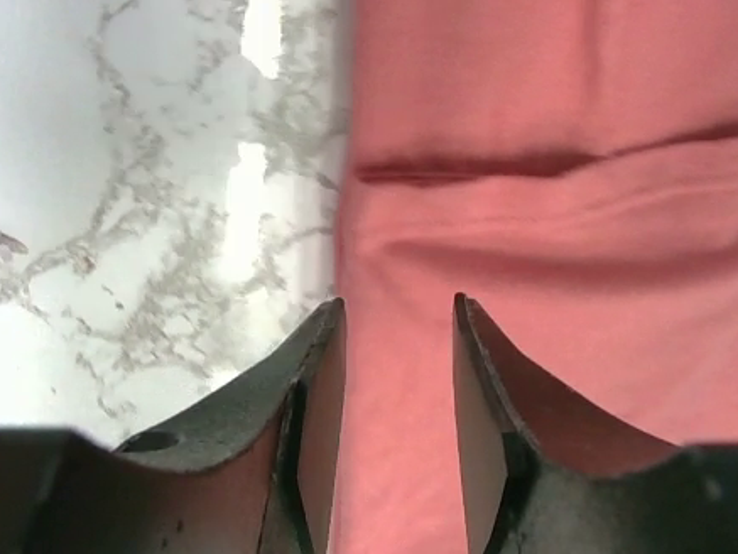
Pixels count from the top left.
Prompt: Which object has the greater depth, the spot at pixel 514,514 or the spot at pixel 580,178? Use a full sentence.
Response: Checking the spot at pixel 514,514 against the spot at pixel 580,178, the farther from the camera turns out to be the spot at pixel 580,178.

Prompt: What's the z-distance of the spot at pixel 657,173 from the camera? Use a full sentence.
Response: The camera sees the spot at pixel 657,173 at a depth of 8.8 inches.

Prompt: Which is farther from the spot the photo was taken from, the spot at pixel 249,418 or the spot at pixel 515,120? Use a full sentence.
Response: As for the spot at pixel 249,418 and the spot at pixel 515,120, the farther away is the spot at pixel 515,120.

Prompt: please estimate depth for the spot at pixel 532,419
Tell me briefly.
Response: The spot at pixel 532,419 sits 3.3 inches from the camera.

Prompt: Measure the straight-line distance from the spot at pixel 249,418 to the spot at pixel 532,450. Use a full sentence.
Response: The actual distance between the spot at pixel 249,418 and the spot at pixel 532,450 is close to 1.4 inches.

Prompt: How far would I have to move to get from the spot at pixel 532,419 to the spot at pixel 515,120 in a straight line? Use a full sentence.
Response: distance from the spot at pixel 532,419 to the spot at pixel 515,120 is roughly 5.2 inches

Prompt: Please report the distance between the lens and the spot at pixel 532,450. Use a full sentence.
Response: The scene depth at the spot at pixel 532,450 is 2.8 inches.

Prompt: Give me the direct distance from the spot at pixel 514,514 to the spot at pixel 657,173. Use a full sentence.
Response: The actual distance between the spot at pixel 514,514 and the spot at pixel 657,173 is close to 7.3 inches.

